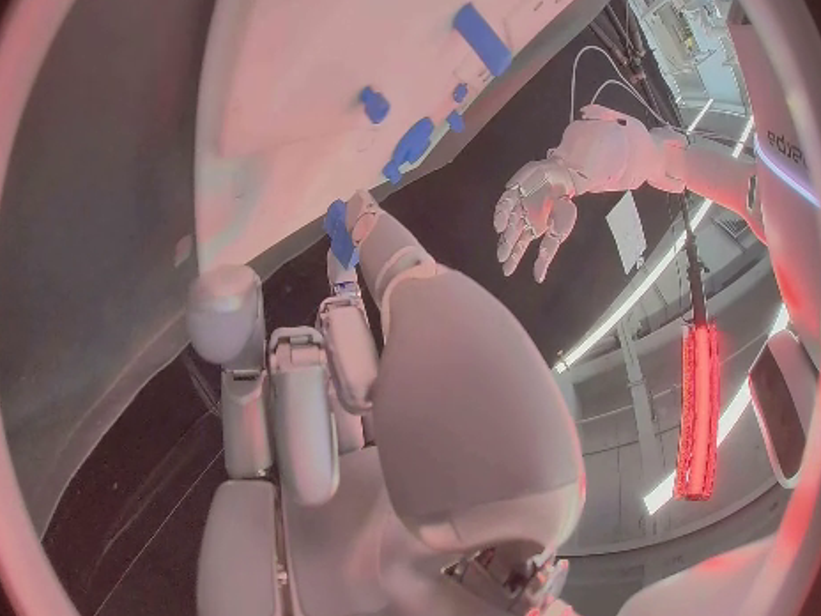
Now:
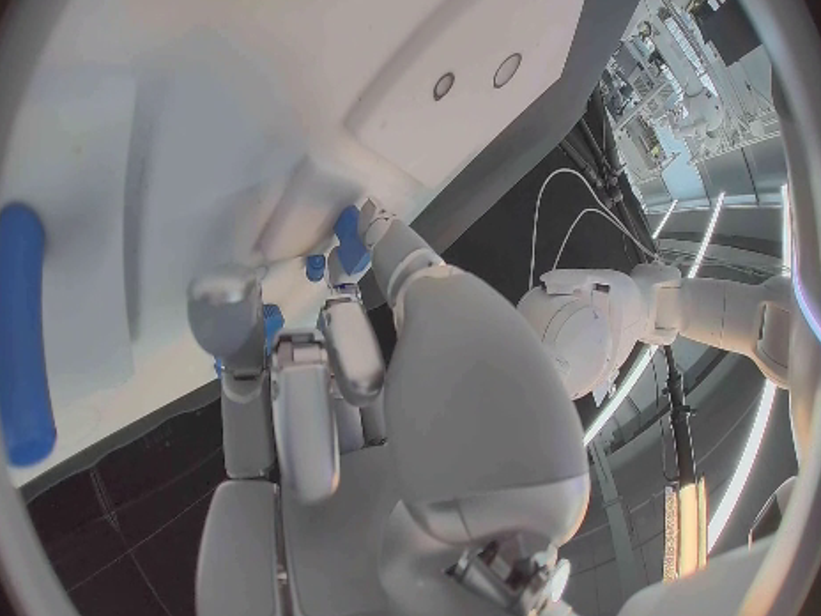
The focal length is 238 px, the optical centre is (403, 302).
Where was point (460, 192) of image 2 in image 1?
[518, 61]
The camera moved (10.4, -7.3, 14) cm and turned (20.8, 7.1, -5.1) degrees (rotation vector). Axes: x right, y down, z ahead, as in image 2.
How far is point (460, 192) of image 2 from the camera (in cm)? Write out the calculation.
In image 1: (518, 61)
Lens distortion: too large to triangulate
Depth: about 28.2 cm
